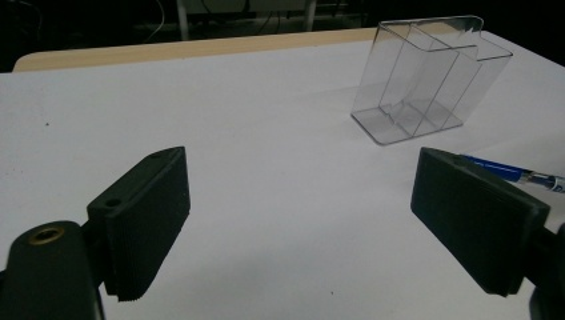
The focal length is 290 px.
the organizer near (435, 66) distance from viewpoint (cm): 23.8
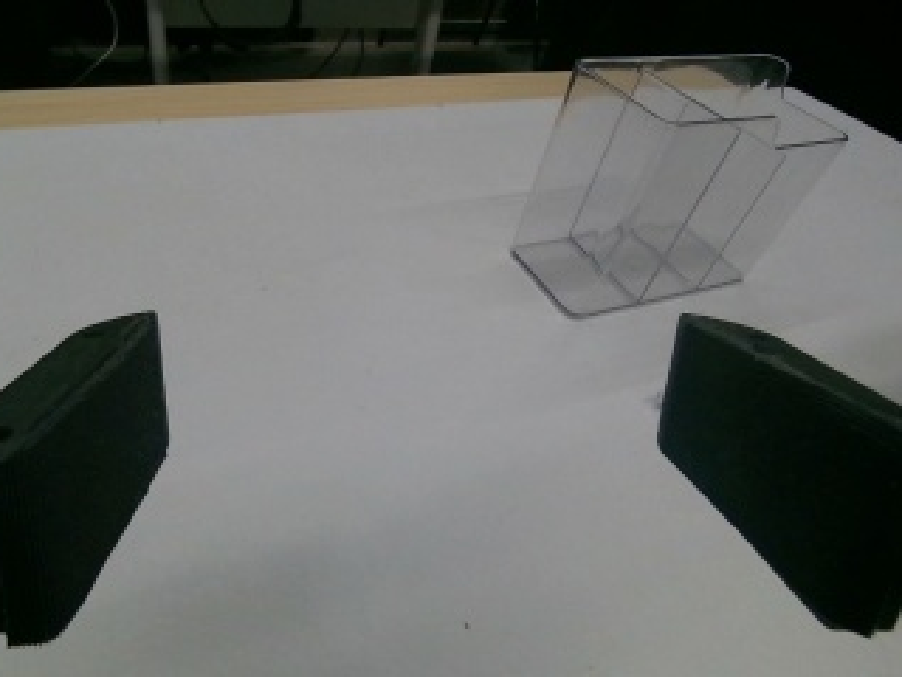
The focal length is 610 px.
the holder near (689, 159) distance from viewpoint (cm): 24.3
